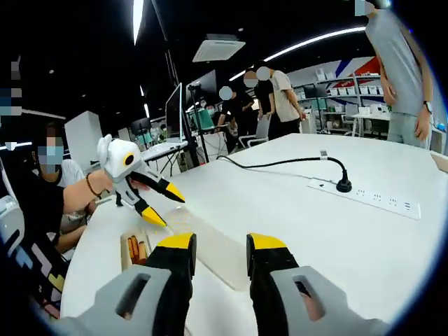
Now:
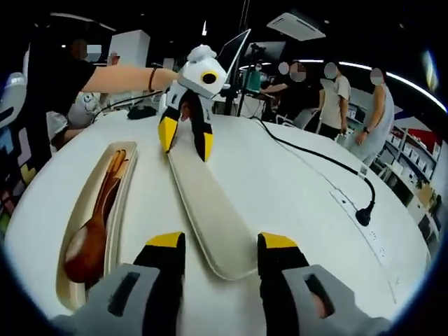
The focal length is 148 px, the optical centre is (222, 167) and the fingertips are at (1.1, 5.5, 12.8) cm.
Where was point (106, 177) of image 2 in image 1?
[133, 262]
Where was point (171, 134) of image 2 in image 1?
[156, 216]
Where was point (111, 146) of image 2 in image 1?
[123, 237]
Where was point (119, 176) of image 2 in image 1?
[144, 257]
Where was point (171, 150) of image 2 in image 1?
[167, 224]
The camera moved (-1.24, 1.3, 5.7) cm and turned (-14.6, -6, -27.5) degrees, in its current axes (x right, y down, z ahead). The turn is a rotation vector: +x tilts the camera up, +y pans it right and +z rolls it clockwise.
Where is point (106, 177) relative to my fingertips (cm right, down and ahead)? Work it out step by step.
Same point in image 1: (133, 262)
Lens distortion: too large to triangulate
Depth by eye ≈ 14.7 cm
Right of the camera ≈ -15.1 cm
Down from the camera ≈ 1.3 cm
Offset = (right, down, depth) - fingertips = (-15.1, 1.3, 14.7) - (1.1, 5.5, 12.8) = (-16.2, -4.2, 1.9) cm
Between the fingers? no
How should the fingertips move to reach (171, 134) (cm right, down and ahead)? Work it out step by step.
Same point in image 1: (156, 216)
Lens distortion: too large to triangulate
Depth by eye ≈ 19.2 cm
Right of the camera ≈ -7.0 cm
Down from the camera ≈ -4.6 cm
Offset = (right, down, depth) - fingertips = (-7.0, -4.6, 19.2) - (1.1, 5.5, 12.8) = (-8.1, -10.1, 6.4) cm
Between the fingers? no
